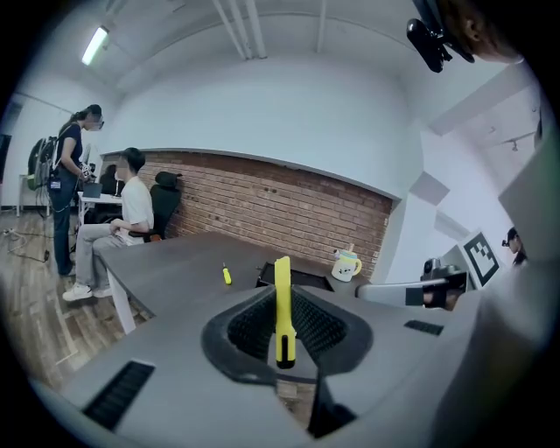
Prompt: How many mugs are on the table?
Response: There is one mug on the table.

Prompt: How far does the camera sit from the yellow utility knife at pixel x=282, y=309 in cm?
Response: 10.4 cm

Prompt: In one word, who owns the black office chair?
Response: Unknown

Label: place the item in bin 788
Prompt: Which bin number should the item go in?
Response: Bin 788

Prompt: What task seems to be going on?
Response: Picking up a yellow tool

